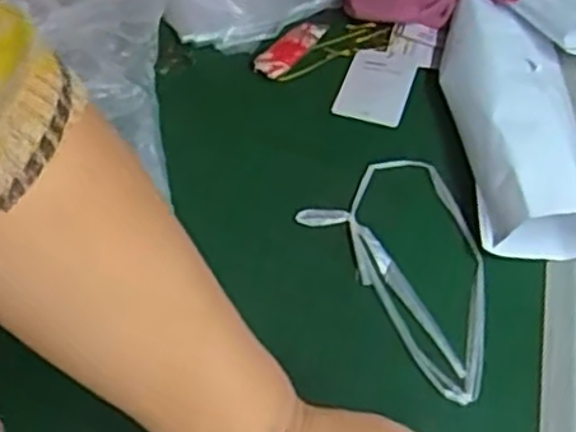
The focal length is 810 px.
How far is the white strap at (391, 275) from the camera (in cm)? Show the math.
Opposite edges: (308, 208), (472, 404)
Real size ≈ 16.0 cm
Size in the image = √((472 − 308)² + (404 − 208)²) = 256 px
Distance = focal length × real size / size in the image = 810 × 16.0 / 256 = 50.6 cm
